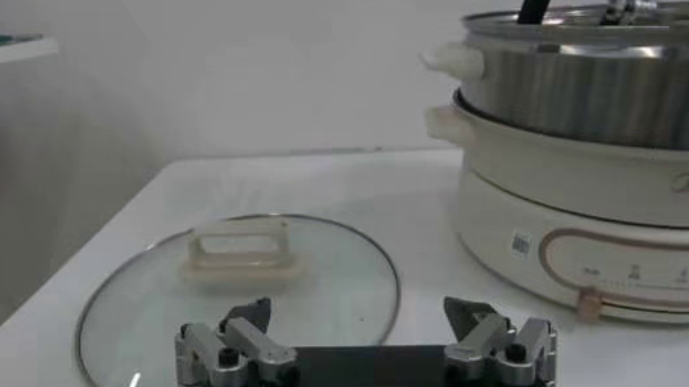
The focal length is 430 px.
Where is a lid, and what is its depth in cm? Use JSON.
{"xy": [303, 261], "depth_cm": 39.5}
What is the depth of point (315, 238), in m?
0.480
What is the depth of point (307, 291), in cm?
39.8
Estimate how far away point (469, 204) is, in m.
0.408
